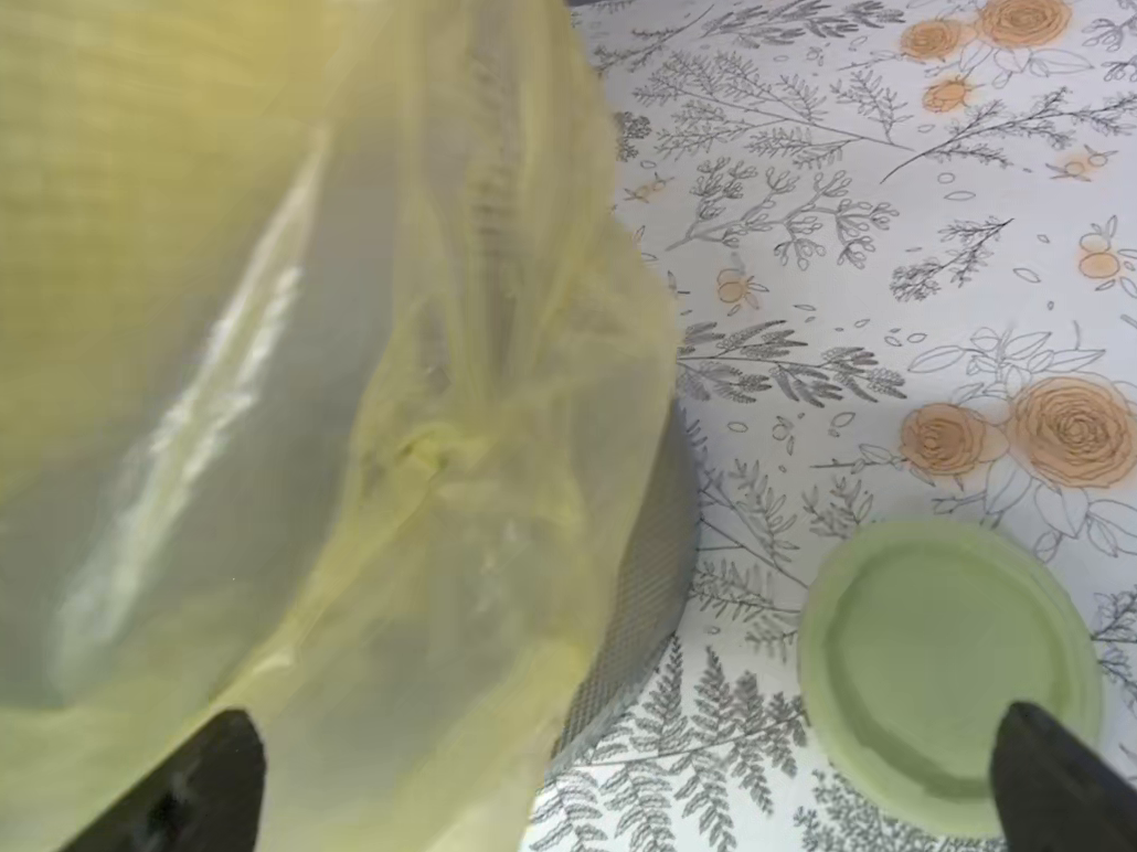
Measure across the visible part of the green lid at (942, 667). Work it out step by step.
Physical size ≈ 8.2 cm
Endpoints: (837, 766), (1047, 569)
Apparent size = √((1047 - 837)² + (766 - 569)²) = 288 px
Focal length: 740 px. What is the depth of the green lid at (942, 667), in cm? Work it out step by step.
Distance = focal length · physical size / apparent size = 740 · 8.2 / 288 = 21.1 cm
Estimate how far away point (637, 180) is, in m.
0.385
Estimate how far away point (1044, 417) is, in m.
0.255
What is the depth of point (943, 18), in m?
0.375
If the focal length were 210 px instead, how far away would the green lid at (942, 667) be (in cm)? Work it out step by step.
Distance = focal length · physical size / apparent size = 210 · 8.2 / 288 = 6.0 cm
